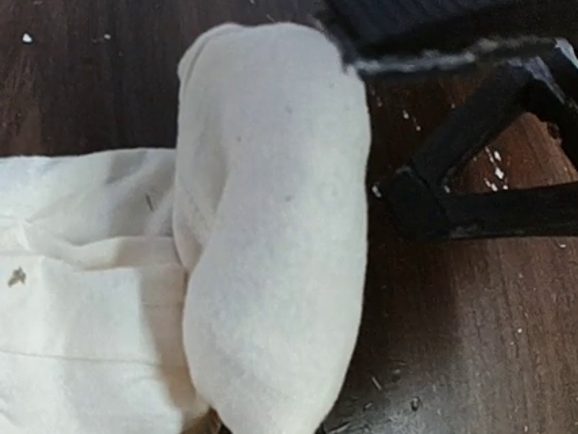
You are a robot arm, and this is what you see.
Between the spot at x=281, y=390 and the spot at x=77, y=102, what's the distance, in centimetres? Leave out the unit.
9.8
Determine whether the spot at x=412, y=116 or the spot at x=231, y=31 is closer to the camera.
spot at x=231, y=31
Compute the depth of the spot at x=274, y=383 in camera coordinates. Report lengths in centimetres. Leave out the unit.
7.2
